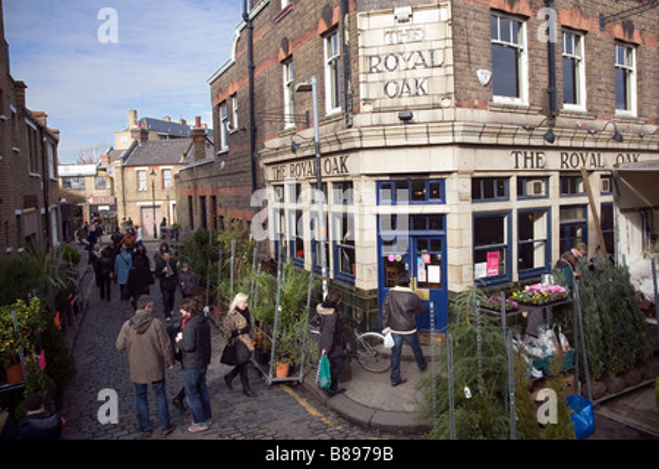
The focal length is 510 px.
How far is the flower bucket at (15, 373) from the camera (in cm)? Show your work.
Endpoints: (14, 364), (14, 384)
Physical span ~ 25.0 cm
Span in the image = 384 - 364 = 20 px
Distance = focal length * physical span / span in the image = 510 * 25.0 / 20 = 637.5 cm
